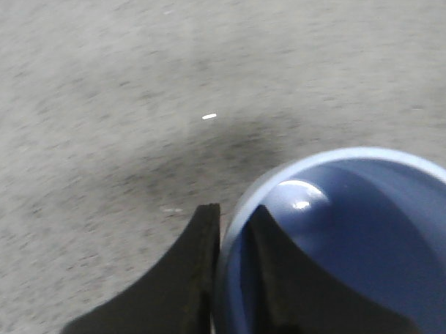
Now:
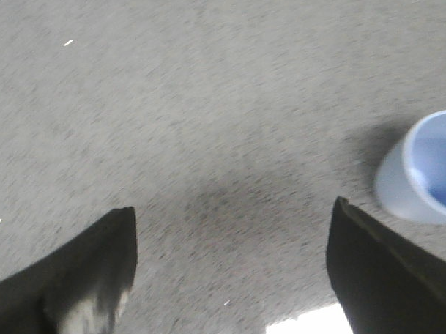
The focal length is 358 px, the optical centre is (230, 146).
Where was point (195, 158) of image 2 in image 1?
[171, 155]
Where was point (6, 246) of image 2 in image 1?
out of view
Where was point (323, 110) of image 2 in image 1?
[365, 106]
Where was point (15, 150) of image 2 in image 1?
out of view
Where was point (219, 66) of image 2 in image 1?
[221, 15]
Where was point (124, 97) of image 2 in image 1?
[68, 42]
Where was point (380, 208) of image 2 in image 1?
hidden
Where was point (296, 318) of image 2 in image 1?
out of view
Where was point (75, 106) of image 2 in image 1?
out of view
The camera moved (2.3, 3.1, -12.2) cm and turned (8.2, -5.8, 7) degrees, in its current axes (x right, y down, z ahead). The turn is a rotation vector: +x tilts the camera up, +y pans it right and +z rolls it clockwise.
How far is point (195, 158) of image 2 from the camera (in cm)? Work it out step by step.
Same point in image 1: (171, 155)
Lens distortion: small
With the camera's turn undone = (171, 155) rotated by (-8.2, 5.8, -7) degrees = (212, 211)
Shift in y = 211 - 158 = 53 px
Pixels from centre = 211 - 146 = 65 px
Depth = (focal length * move down - pixels from centre * move ahead) / shift = (358 * 3.1 - 65 * (-12.2)) / 53 = (1109.8 - (-793)) / 53 = 1902.8 / 53 = 35.9 cm
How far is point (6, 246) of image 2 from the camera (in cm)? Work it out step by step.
Same point in image 1: out of view, so can't triangulate
Depth by eye ≈ 33.8 cm
